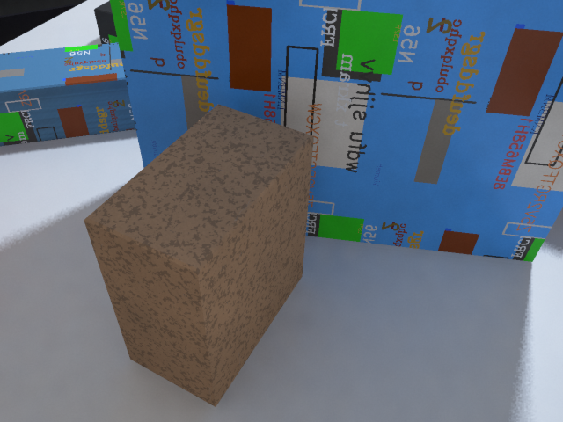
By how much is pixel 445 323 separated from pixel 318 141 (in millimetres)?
96

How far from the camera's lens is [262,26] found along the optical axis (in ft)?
0.625

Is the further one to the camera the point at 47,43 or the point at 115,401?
the point at 47,43

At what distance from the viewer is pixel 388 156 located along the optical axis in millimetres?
223

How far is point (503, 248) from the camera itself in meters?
0.251

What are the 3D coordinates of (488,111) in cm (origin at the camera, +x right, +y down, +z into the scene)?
(7.9, -3.8, 20.2)

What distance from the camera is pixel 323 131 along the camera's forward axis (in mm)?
218

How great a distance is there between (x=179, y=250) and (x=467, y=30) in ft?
0.400

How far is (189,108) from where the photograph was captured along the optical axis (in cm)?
22.0

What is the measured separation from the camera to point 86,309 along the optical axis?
0.230 metres

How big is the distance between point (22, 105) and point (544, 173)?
0.266 metres

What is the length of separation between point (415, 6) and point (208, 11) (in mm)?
72

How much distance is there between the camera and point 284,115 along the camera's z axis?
0.216m

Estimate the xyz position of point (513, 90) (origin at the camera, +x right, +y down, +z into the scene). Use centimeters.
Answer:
(8.5, -4.4, 19.4)

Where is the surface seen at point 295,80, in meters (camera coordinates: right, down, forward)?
(0.005, -0.050, 0.204)

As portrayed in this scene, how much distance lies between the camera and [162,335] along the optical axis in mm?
182

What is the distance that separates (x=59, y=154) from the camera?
0.305m

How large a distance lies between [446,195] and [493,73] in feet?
0.198

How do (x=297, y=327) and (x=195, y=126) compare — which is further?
(x=297, y=327)

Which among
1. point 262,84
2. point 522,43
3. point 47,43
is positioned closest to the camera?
point 522,43

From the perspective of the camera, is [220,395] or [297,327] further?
[297,327]

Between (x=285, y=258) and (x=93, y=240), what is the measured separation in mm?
77

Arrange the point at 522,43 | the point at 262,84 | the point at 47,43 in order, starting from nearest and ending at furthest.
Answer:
1. the point at 522,43
2. the point at 262,84
3. the point at 47,43
